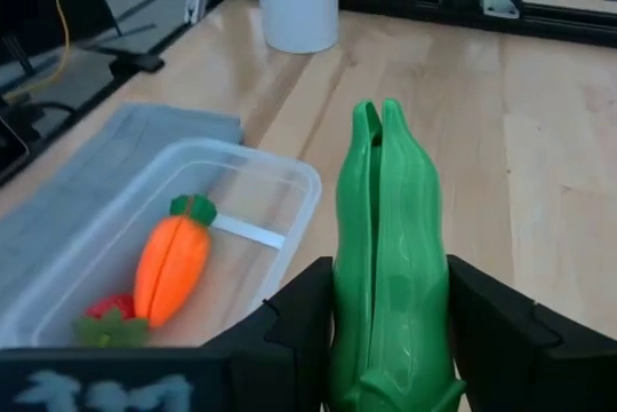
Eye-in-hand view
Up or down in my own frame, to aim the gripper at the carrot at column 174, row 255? down
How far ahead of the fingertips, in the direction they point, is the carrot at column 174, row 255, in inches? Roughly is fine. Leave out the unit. 4
